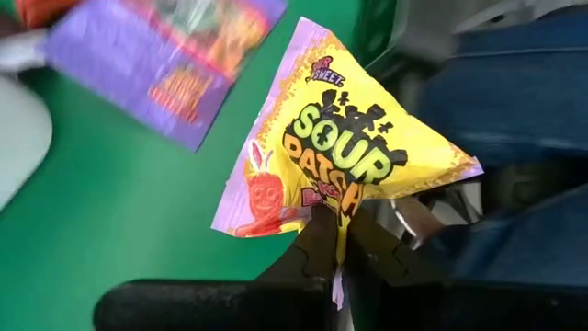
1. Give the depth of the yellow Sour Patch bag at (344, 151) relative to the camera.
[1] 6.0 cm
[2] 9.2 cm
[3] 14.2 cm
2
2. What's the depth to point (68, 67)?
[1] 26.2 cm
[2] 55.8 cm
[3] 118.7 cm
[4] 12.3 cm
4
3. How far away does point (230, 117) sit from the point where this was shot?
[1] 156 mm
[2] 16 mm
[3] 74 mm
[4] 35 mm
1
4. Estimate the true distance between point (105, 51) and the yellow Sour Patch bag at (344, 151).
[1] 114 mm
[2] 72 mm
1
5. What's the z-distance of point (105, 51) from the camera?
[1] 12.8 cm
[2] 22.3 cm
1
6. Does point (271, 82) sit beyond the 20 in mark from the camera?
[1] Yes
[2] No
2
